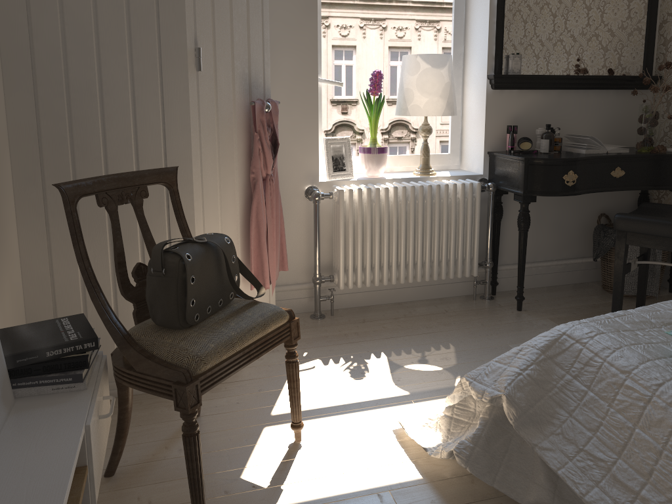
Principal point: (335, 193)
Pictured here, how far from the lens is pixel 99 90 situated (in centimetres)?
204

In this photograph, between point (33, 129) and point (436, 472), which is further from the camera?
point (33, 129)

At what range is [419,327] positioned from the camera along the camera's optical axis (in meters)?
2.86

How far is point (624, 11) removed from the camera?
3.33m

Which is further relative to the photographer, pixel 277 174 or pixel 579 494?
pixel 277 174

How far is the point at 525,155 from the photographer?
3.02 meters

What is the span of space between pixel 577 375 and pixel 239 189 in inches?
57.7

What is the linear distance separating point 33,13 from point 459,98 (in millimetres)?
2269

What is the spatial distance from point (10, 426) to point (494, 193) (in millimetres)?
2567

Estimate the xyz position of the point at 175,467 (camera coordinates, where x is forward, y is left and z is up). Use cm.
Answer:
(178, 49, -84)

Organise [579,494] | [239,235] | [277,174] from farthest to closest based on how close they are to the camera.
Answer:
[277,174] > [239,235] > [579,494]

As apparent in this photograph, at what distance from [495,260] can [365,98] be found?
3.86 ft

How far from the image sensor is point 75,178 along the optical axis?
6.78 ft

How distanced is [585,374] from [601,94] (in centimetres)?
235

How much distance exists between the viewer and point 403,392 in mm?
2232

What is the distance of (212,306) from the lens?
5.61ft

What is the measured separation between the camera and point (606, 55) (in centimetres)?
334

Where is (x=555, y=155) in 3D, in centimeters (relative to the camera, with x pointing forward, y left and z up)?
(302, -114, 20)

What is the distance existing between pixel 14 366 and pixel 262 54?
1602 mm

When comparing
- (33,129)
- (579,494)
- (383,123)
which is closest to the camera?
(579,494)

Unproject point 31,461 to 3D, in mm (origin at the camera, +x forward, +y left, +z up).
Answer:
(1100, 579, -508)

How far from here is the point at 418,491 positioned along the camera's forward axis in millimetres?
1674

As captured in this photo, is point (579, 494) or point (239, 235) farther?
point (239, 235)
